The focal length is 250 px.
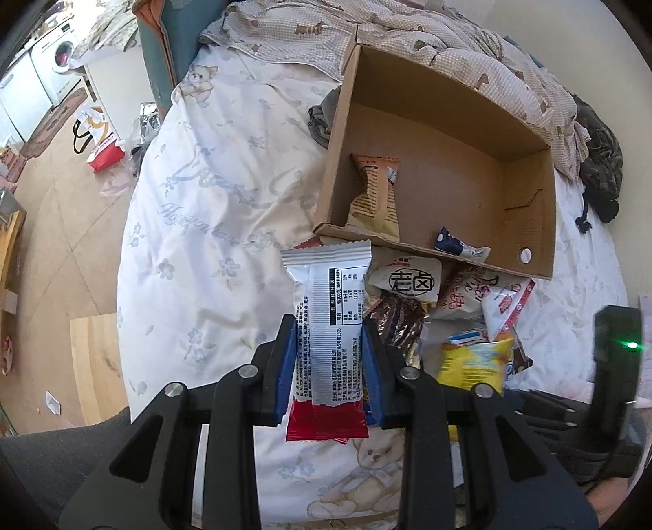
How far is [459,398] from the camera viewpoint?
0.213 ft

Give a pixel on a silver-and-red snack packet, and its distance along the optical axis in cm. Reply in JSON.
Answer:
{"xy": [329, 321], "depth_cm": 11.1}

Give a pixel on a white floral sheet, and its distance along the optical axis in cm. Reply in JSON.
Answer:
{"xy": [212, 212], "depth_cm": 24.0}

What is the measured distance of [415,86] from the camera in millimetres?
210

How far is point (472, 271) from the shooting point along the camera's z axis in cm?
25.3

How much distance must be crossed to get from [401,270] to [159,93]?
21.34 inches

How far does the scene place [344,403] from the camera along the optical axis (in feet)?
0.342

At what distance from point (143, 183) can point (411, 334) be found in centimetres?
36.0

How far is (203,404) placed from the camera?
0.065m

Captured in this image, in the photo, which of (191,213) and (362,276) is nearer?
(362,276)

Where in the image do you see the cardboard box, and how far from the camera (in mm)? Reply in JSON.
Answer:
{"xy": [529, 241], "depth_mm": 252}

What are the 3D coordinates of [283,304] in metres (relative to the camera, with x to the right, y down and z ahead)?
(-0.040, 0.039, 0.224)

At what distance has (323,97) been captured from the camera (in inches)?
14.15

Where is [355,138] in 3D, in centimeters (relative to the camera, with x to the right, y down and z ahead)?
(3.3, -14.4, 27.0)

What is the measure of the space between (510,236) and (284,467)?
0.392 m

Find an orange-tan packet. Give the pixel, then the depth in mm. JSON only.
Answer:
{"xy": [376, 191], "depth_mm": 248}

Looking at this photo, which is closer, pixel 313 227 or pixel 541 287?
pixel 313 227

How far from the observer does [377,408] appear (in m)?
0.067

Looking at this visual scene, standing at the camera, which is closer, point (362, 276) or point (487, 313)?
point (362, 276)

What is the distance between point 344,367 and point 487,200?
0.324 metres

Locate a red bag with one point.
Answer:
(104, 155)

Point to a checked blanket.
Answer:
(407, 36)

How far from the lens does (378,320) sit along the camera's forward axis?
0.726ft
